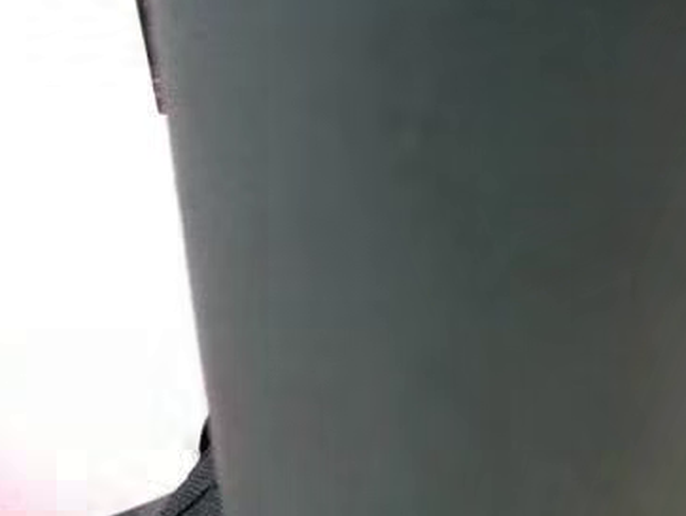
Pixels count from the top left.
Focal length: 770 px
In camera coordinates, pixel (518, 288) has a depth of 4.5 centimeters.
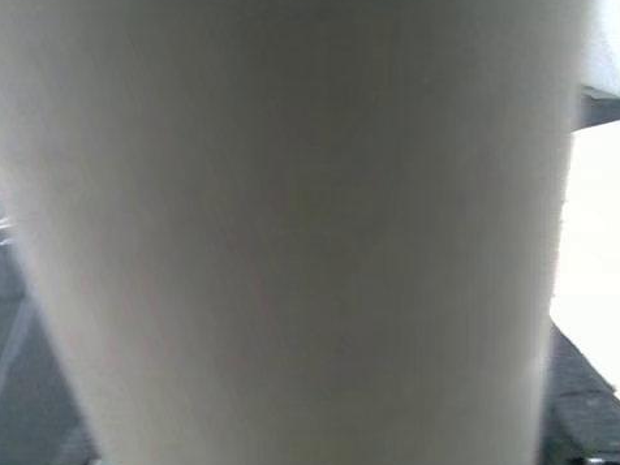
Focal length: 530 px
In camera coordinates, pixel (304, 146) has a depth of 4.0 centimeters.
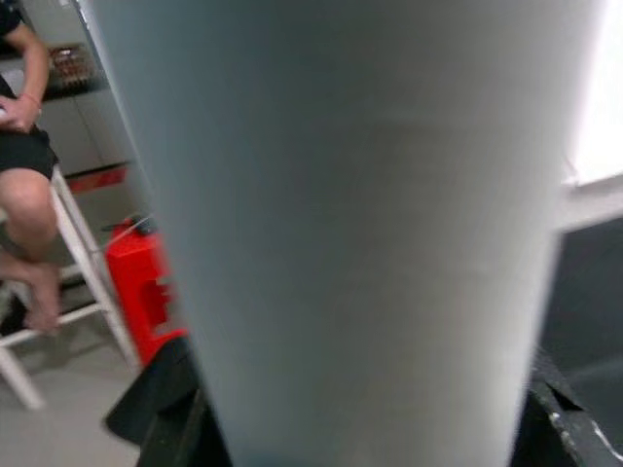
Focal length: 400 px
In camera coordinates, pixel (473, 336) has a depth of 5.5 centimeters.
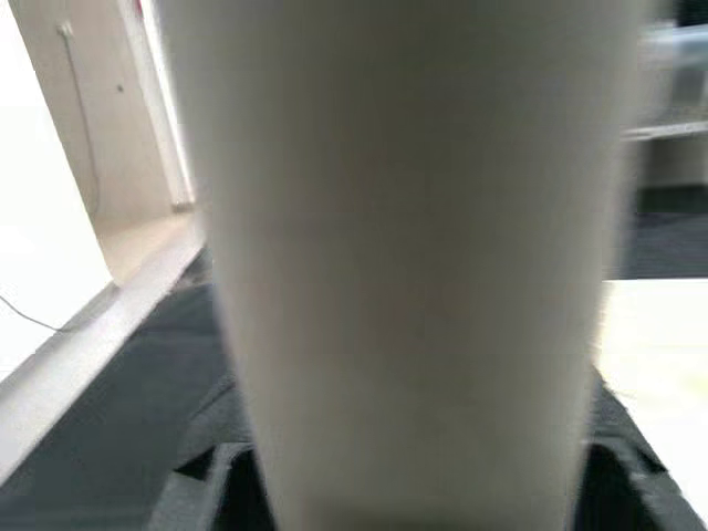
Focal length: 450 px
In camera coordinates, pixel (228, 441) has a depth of 6.6 centimeters.
